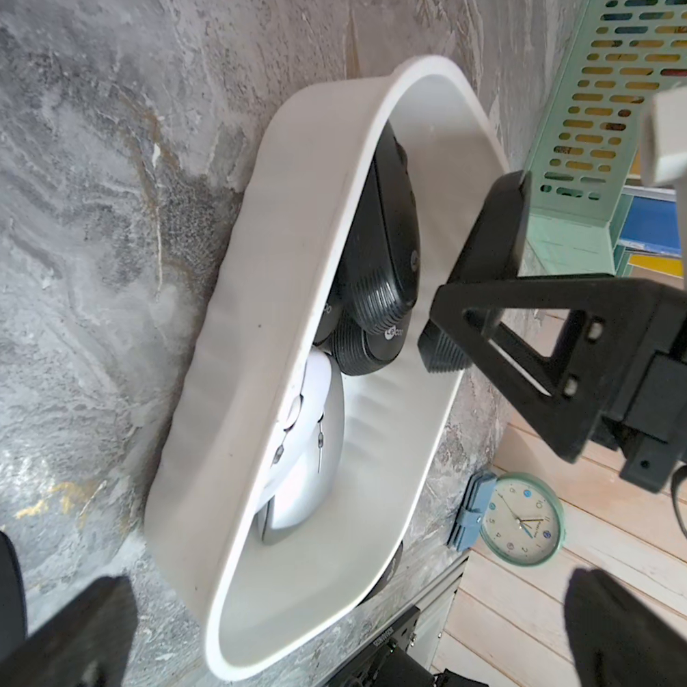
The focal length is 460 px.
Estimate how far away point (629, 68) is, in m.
0.411
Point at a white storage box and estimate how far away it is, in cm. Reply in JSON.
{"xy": [262, 596], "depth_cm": 22.2}
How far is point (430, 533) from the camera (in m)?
0.564
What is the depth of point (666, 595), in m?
0.646
